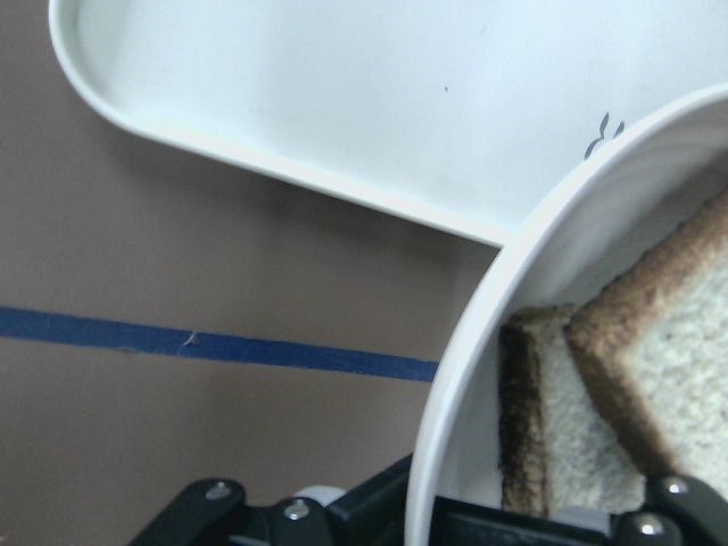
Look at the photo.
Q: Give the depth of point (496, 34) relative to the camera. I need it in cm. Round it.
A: ~24 centimetres
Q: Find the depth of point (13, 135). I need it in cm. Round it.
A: ~17 centimetres
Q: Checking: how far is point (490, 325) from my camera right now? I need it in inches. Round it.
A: ~5 inches
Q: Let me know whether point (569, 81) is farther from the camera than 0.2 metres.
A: Yes
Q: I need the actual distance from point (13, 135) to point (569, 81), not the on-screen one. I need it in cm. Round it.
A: ~24 centimetres
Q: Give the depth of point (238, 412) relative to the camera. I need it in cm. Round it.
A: ~21 centimetres
